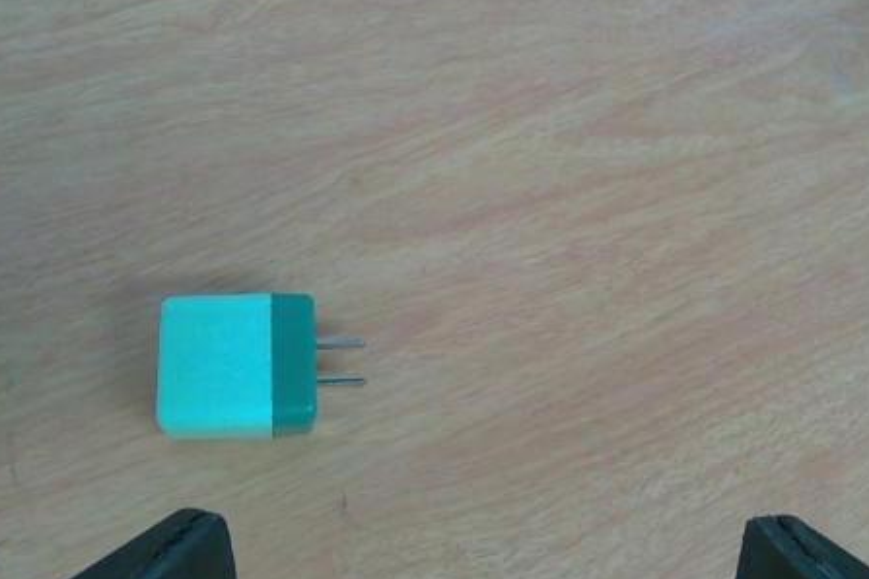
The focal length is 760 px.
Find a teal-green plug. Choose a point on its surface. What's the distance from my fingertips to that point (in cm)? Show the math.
Where the fingertips would meet: at (486, 555), depth ≈ 9.5 cm
Teal-green plug: at (240, 354), depth ≈ 22.2 cm
Forward = object depth − fingertip depth = 22.2 − 9.5 = 12.7 cm
Right of the fingertips ≈ -7.1 cm
Down from the fingertips ≈ -1.4 cm
Straight-line distance = √(forward² + right² + down²) = √(12.7² + (-7.1)² + (-1.4)²) = 14.6 cm
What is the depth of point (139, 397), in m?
0.23
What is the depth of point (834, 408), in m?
0.30
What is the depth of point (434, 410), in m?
0.26
